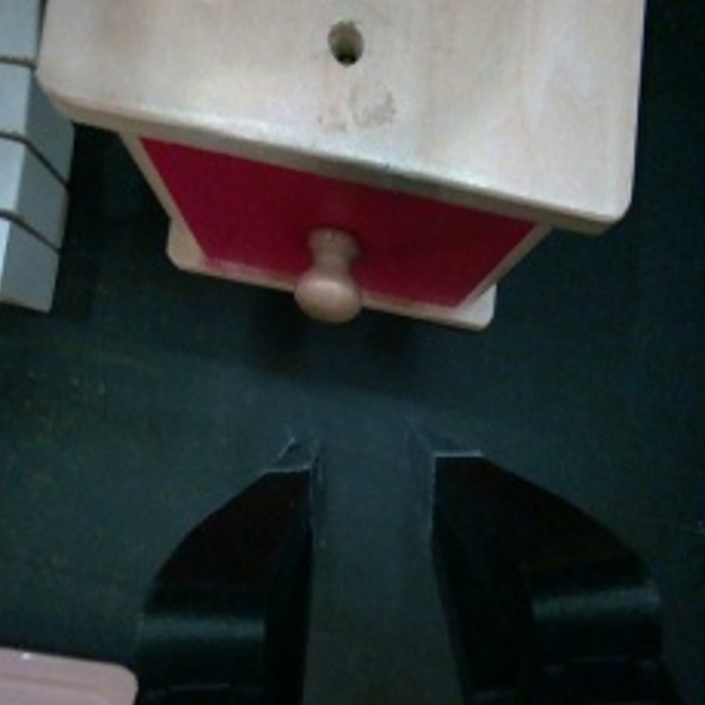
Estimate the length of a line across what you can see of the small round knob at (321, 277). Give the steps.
True size ≈ 1.7 cm
Edges: (301, 277), (350, 277)
Size in pixels = 350 - 301 = 49 px
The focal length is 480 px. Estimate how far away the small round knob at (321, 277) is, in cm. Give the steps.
Distance from the camera = focal length · true size / size in pixels = 480 · 1.7 / 49 = 16.7 cm
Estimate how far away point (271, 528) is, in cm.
9.1
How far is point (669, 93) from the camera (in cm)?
24.1
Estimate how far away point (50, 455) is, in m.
0.213
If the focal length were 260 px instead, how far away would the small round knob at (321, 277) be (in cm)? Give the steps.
Distance from the camera = focal length · true size / size in pixels = 260 · 1.7 / 49 = 9.0 cm
